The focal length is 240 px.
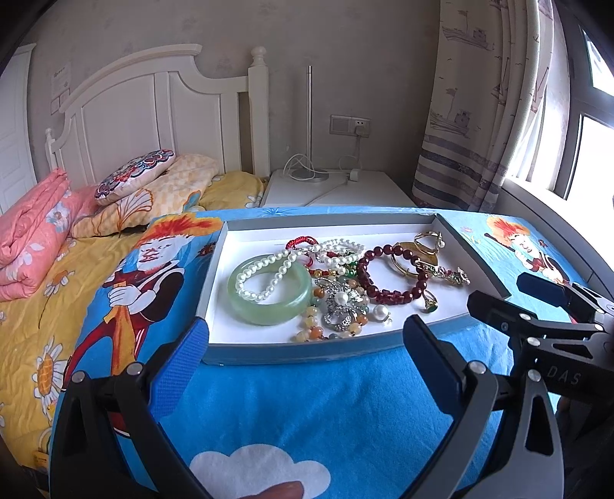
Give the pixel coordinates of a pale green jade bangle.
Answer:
(269, 296)

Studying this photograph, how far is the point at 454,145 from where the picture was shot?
626 mm

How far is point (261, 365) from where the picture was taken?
162mm

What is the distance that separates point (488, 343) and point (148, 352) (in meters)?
0.31

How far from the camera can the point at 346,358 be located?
0.17 m

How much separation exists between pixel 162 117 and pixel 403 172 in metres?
1.15

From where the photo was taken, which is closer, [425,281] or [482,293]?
[482,293]

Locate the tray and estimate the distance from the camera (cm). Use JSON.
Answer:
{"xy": [269, 355], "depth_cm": 15.1}

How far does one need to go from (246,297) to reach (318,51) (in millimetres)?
993

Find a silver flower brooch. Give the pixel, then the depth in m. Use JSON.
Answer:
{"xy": [342, 303], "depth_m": 0.193}

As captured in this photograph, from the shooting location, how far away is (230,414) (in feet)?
0.42

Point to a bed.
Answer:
(38, 307)

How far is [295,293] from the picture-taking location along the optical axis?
19.6cm

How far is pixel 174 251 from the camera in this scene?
27.2 centimetres

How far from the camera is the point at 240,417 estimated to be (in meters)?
0.13

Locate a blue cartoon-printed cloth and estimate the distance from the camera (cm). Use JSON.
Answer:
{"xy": [326, 415], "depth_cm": 13.2}

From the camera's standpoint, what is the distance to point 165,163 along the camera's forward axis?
0.72 metres

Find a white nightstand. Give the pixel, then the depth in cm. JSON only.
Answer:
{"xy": [338, 192], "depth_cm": 78.1}

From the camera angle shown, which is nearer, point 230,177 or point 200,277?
point 200,277

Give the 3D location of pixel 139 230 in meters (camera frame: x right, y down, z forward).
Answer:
(-0.532, -0.072, 0.621)

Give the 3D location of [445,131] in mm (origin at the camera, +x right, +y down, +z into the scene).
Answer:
(469, -410, 622)

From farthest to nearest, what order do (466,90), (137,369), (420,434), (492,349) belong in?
(466,90) → (492,349) → (420,434) → (137,369)

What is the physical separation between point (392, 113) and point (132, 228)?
1106 millimetres
